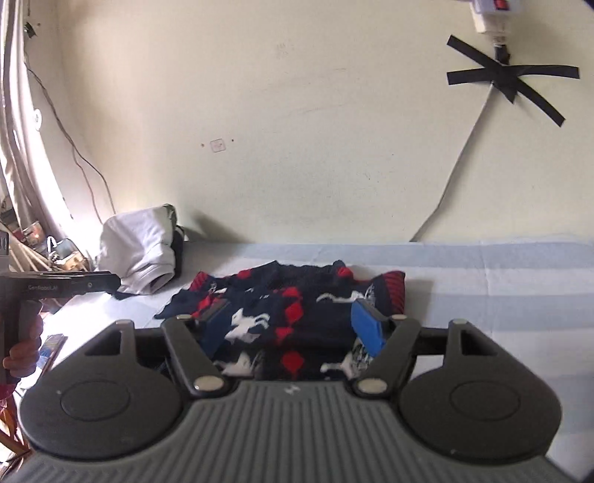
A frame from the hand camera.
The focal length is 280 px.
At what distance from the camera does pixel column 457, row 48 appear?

214mm

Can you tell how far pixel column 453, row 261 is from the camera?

351mm

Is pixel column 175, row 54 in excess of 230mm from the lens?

yes

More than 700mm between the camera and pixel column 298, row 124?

no

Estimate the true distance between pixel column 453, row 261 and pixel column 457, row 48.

284mm

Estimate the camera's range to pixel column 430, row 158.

301mm

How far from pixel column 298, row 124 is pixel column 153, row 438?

375mm

